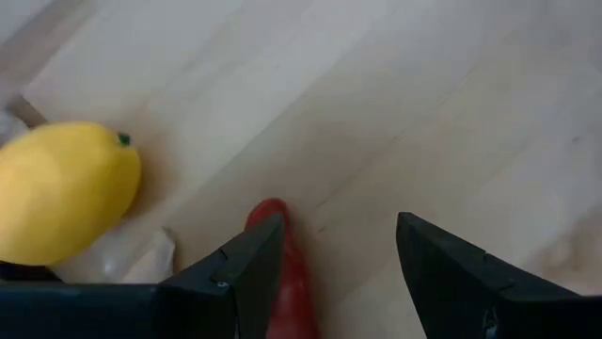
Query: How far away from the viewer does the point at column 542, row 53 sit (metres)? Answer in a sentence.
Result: The point at column 542, row 53 appears at a camera distance of 0.140 meters.
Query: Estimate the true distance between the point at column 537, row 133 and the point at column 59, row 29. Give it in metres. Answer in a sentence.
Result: The distance from the point at column 537, row 133 to the point at column 59, row 29 is 0.234 meters.
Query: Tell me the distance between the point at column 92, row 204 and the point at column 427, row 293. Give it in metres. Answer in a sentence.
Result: The straight-line distance between the point at column 92, row 204 and the point at column 427, row 293 is 0.131 meters.
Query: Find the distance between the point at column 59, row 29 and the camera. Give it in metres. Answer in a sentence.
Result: The z-distance from the camera to the point at column 59, row 29 is 0.142 meters.
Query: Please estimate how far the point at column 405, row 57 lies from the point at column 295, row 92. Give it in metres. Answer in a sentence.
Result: distance from the point at column 405, row 57 to the point at column 295, row 92 is roughly 0.054 meters
